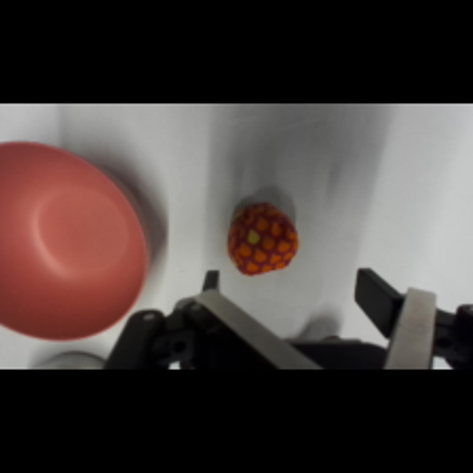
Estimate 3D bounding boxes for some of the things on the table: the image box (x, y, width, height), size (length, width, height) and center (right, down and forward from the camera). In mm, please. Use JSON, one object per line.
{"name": "orange red textured ball", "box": [228, 203, 72, 74], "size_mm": [58, 55, 58], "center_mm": [21, -2, 235]}

